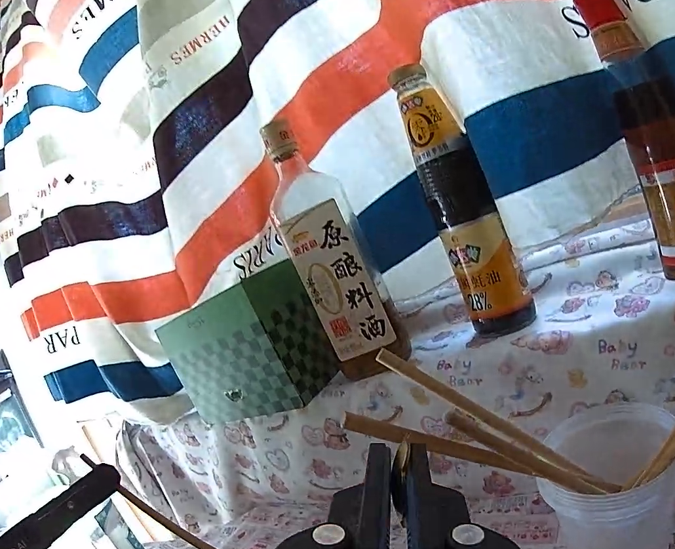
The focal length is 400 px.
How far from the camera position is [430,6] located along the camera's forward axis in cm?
24.4

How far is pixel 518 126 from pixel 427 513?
25.3cm

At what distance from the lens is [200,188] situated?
1.496ft

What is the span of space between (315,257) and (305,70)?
0.19 meters

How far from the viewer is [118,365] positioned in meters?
0.56

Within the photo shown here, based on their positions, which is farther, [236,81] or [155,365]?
[155,365]

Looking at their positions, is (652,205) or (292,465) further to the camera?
(292,465)

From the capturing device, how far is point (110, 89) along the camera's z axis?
49.3cm

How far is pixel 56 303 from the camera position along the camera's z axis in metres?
0.62

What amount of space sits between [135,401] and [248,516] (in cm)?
24.8

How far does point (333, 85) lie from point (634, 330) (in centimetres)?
33.3

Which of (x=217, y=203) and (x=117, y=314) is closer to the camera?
(x=217, y=203)

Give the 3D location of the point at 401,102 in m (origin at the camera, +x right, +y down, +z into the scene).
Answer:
(0.049, -0.148, 0.318)

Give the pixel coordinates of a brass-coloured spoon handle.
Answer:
(401,458)

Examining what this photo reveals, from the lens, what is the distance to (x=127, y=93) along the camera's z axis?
493mm

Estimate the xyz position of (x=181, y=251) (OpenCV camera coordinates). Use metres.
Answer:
(-0.197, -0.035, 0.484)

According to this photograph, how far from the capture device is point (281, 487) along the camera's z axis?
1.433 feet

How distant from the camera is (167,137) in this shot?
1.406 ft
